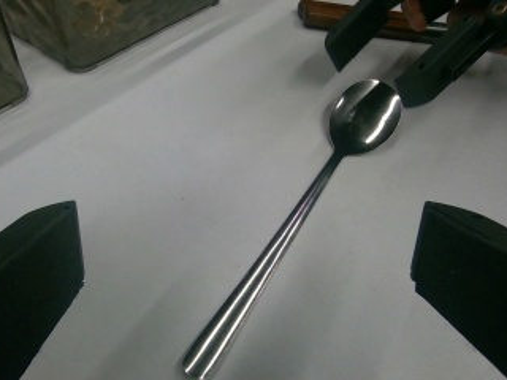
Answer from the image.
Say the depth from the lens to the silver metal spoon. 7.5 inches
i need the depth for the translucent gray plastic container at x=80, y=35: 7.5 inches
